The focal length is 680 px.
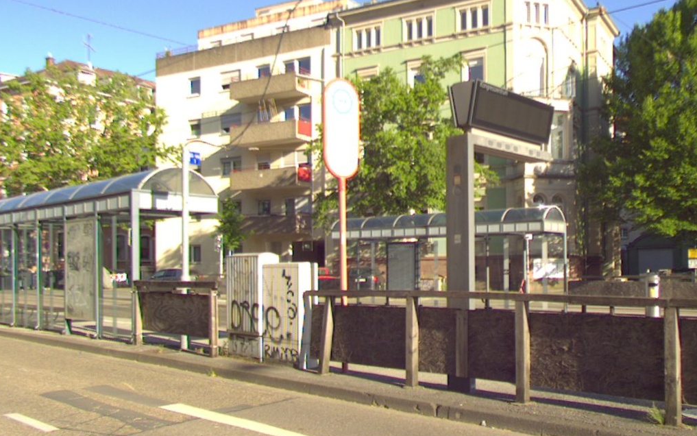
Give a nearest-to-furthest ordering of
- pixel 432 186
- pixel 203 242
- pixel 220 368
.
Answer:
pixel 220 368 < pixel 432 186 < pixel 203 242

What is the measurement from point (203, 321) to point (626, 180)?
23897 mm

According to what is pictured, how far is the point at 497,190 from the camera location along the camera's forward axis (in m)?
35.5

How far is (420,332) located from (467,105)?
2409 mm

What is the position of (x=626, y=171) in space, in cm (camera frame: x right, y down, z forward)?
(1236, -203, 2945)

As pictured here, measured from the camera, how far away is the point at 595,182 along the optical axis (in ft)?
102

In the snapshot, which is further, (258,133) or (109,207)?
(258,133)

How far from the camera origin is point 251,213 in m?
44.5

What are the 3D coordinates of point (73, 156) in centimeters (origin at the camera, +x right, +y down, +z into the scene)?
(-1905, -410, 5020)

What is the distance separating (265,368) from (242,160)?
121 ft

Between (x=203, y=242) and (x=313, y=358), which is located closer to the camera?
(x=313, y=358)

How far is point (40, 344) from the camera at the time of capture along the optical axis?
521 inches

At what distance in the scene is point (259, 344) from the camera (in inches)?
366

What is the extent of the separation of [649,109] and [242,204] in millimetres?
25688

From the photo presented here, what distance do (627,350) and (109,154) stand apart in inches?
1760

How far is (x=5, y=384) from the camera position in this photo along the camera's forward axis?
905 cm

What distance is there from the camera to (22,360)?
11049 mm

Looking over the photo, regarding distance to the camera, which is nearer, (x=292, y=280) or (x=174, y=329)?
(x=292, y=280)

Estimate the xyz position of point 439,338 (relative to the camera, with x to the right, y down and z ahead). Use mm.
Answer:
(967, 1234, 7096)

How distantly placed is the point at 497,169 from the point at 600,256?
29.0 feet

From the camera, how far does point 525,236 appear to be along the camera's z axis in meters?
19.8

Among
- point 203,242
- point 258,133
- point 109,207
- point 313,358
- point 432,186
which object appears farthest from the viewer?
point 203,242

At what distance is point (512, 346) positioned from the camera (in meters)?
6.49
